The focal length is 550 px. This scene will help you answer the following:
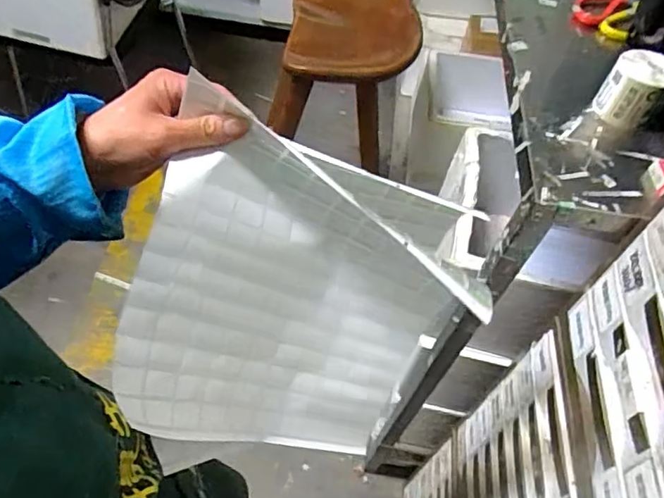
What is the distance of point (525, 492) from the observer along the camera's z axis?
702 mm

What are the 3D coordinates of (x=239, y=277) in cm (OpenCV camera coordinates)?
(-7.2, 2.2, 42.4)

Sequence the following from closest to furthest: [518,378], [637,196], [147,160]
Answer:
[147,160] < [637,196] < [518,378]

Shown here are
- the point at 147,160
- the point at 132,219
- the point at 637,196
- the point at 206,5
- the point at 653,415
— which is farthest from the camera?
the point at 206,5

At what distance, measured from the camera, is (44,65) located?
5.366 ft

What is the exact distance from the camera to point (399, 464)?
1299mm

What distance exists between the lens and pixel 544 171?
605 millimetres

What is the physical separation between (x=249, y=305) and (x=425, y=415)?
847mm

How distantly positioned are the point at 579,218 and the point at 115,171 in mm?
457

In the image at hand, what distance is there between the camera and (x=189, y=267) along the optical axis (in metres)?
0.395

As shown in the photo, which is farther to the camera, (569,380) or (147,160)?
(569,380)

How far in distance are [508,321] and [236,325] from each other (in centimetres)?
57.2

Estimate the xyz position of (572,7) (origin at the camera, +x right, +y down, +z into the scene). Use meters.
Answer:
(0.342, -0.345, 0.825)

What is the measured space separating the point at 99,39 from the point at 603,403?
57.88 inches

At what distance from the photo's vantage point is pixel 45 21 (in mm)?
1461

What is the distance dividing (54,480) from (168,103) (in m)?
0.269

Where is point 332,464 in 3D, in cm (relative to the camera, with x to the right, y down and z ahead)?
(0.0, 54.3, 137.8)

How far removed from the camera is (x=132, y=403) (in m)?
0.359

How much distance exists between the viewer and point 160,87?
15.71 inches

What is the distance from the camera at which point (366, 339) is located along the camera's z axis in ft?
1.682

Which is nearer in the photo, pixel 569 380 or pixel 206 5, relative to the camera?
pixel 569 380

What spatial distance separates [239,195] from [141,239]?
136.6 cm
